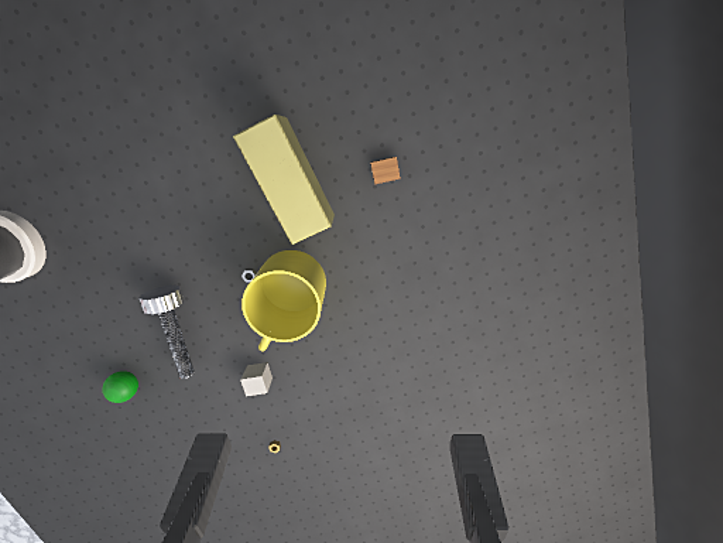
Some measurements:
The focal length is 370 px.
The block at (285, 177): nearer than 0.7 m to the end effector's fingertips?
yes

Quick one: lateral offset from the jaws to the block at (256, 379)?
left by 0.142 m

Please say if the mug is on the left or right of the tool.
left

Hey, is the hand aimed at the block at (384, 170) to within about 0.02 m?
no

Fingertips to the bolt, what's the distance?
around 0.422 m

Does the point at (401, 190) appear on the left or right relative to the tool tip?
right

